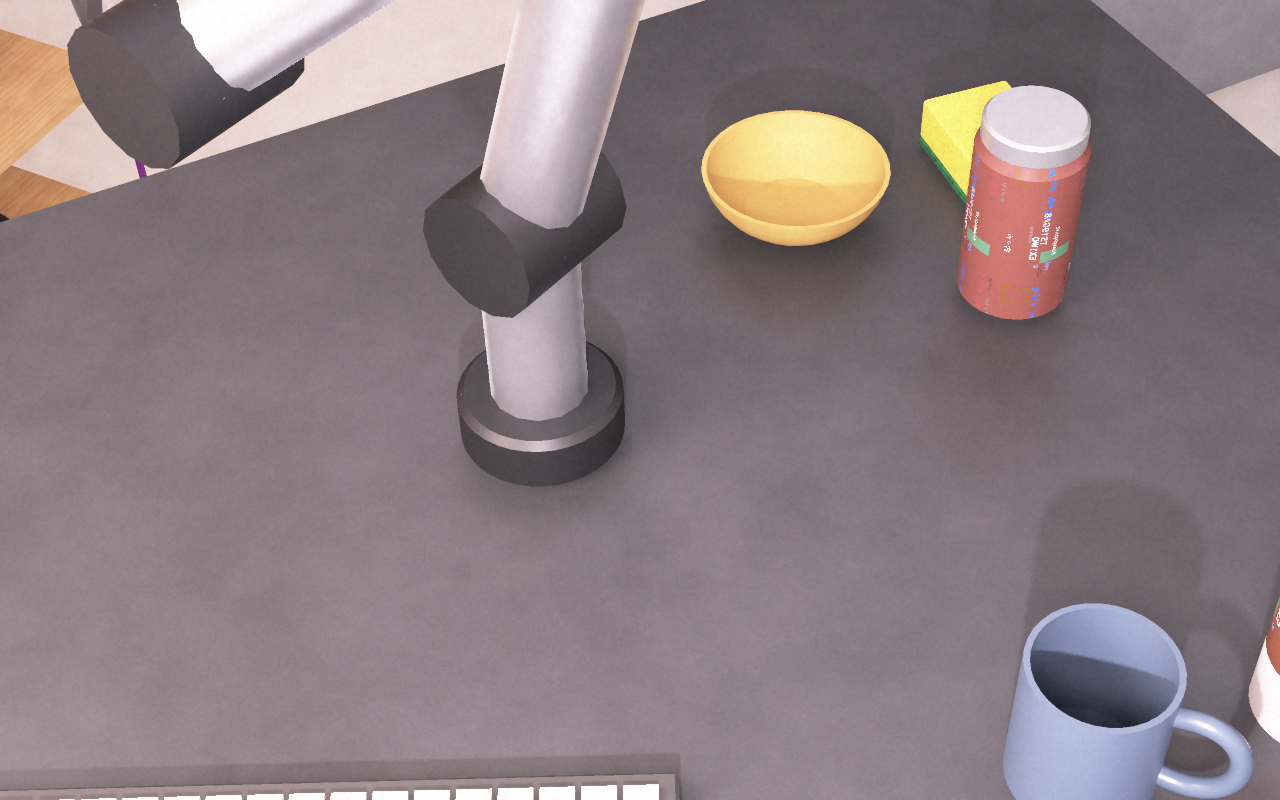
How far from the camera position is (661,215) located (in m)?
1.183

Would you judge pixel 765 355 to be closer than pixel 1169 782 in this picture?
No

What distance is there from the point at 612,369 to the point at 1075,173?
0.885ft

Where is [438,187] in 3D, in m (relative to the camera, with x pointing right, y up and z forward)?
(-0.126, 0.133, 1.207)

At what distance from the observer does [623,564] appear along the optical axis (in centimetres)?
99.0

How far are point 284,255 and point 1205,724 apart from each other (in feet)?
2.003

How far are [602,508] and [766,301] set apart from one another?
0.184 meters

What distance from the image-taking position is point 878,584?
3.206 feet

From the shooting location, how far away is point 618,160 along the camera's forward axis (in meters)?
1.221

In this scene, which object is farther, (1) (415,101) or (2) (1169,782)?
(1) (415,101)

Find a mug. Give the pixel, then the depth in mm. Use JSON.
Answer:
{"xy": [1108, 690], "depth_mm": 901}

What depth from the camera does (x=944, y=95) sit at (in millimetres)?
1204

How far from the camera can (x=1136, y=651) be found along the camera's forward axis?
2.860 feet

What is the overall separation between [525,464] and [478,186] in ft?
0.547

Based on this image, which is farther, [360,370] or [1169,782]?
[360,370]

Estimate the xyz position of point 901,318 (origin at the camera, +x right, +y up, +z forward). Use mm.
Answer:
(151, 47, 1114)

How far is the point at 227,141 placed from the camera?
8.313ft

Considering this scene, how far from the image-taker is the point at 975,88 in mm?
1208
